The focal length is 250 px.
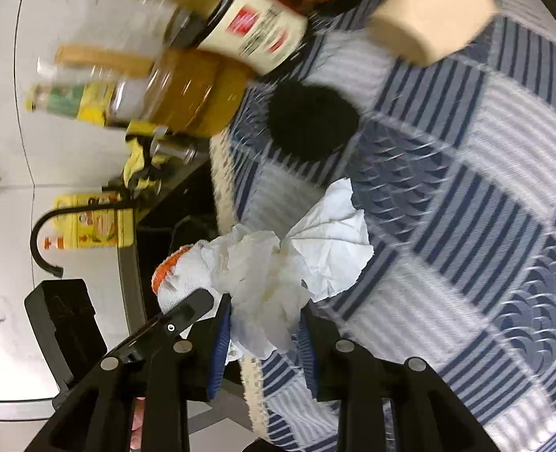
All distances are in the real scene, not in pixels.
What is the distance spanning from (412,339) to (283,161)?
18.1 centimetres

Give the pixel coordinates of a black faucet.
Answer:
[35,235]

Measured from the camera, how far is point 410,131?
0.141 metres

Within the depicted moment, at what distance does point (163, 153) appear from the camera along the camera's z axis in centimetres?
30.8

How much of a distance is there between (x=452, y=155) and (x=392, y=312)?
0.370 ft

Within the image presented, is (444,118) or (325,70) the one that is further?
(325,70)

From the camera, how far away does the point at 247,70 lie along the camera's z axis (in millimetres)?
228

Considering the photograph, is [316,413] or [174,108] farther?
[174,108]

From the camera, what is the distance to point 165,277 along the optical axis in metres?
0.182

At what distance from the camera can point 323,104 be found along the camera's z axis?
0.465ft

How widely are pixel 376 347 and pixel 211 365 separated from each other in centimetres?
13.8

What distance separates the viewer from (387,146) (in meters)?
0.153

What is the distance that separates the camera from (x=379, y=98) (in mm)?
153

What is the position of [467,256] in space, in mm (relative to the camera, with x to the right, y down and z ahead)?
(118, 16, 117)

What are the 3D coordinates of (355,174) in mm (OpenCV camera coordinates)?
(57, -38, 171)

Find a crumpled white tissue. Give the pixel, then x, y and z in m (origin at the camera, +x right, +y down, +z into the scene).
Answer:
(289, 263), at (0.006, 0.020, 0.127)

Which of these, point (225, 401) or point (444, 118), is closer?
point (444, 118)

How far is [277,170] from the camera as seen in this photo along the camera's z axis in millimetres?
222

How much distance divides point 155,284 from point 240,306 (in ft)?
0.381
